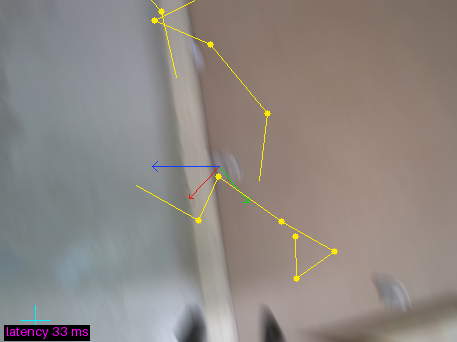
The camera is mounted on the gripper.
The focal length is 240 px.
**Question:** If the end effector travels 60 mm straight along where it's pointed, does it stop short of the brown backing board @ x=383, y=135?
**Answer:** yes

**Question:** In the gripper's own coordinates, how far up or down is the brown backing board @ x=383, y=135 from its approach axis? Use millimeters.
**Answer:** up by 49 mm

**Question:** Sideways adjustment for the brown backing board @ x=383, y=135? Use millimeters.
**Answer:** right by 105 mm

